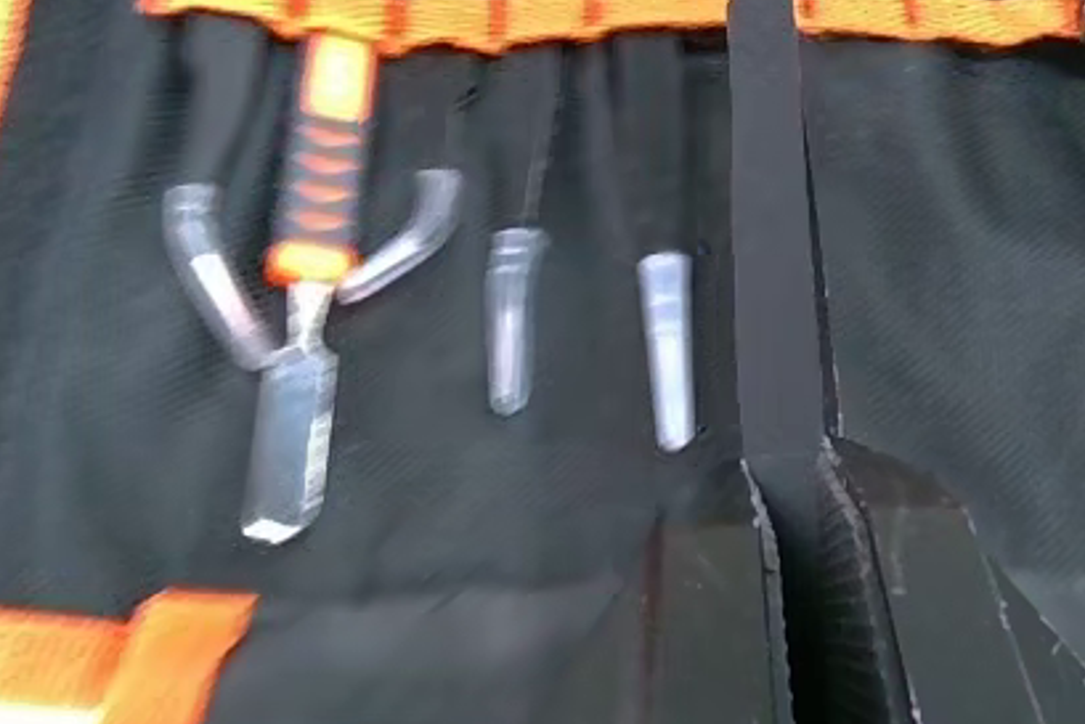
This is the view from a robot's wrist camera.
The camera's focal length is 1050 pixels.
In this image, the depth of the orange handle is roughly 15.0cm.
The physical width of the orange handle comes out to 1.0cm.
